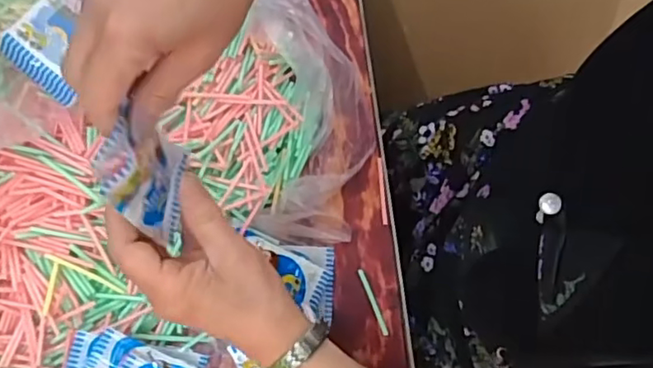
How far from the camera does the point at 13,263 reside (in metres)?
0.465

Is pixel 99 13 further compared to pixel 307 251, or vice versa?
pixel 307 251

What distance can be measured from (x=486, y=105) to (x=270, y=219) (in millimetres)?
249

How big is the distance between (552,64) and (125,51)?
0.674 m

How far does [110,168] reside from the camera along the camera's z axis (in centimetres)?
31.1

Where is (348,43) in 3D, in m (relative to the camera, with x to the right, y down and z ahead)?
(0.021, -0.135, 0.568)

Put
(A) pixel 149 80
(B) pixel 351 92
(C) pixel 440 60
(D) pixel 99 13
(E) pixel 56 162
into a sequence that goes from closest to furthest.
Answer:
(D) pixel 99 13 < (A) pixel 149 80 < (E) pixel 56 162 < (B) pixel 351 92 < (C) pixel 440 60

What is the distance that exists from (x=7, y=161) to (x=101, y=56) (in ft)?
0.765

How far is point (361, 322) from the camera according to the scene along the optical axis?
500 millimetres

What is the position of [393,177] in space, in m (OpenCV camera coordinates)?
(0.068, -0.006, 0.599)

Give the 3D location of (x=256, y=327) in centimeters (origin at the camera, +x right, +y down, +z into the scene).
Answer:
(-4.1, 8.3, 34.4)

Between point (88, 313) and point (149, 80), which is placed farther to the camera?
point (88, 313)

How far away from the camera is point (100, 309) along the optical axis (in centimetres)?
47.8

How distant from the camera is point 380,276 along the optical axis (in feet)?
1.672

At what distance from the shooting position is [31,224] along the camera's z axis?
1.524 ft

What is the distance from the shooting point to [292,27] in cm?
51.4

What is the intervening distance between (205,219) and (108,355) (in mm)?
174

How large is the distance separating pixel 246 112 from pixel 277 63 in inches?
2.05

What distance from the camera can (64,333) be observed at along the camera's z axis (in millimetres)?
469

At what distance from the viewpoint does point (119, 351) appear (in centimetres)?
45.3

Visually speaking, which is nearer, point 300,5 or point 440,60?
point 300,5

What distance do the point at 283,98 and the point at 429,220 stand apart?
184 millimetres

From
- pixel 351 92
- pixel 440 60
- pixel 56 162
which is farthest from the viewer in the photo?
pixel 440 60
